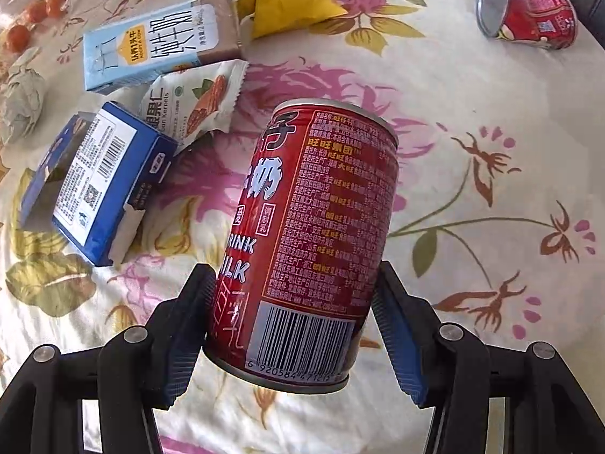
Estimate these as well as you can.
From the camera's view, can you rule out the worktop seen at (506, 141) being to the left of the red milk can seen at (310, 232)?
yes
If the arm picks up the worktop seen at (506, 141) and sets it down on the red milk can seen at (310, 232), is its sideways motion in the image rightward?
no
